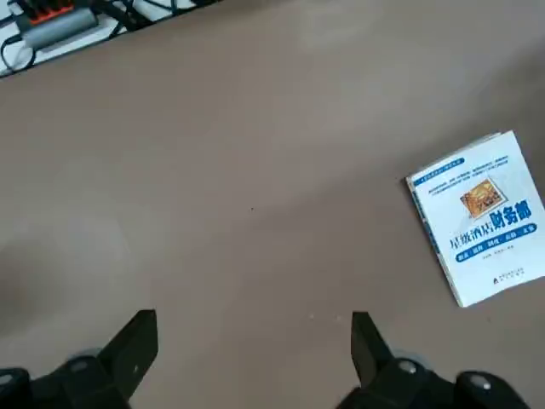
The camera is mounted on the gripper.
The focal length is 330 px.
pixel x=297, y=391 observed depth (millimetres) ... 525
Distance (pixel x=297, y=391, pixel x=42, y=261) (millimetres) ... 431
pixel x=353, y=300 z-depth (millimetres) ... 527
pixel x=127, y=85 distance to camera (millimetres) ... 466
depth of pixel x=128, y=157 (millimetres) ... 472
